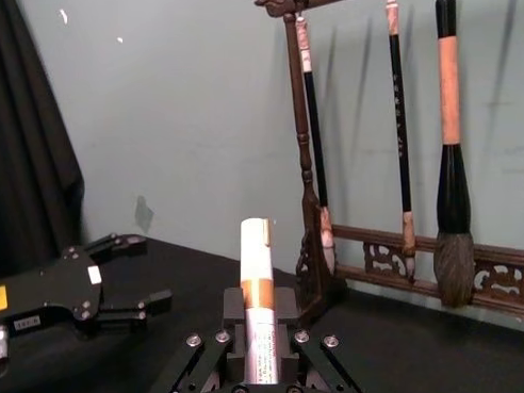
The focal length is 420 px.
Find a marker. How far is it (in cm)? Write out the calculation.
Pixel: (255, 278)
Endpoints: (243, 302), (273, 300)
Size in the image = sqrt((273 - 243)^2 + (302 - 300)^2) = 30 px
True size ≈ 1.1 cm
Depth = focal length * true size / size in the image = 420 * 1.1 / 30 = 15.4 cm
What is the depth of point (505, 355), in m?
0.365
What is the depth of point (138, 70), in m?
0.714
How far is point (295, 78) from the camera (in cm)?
41.8
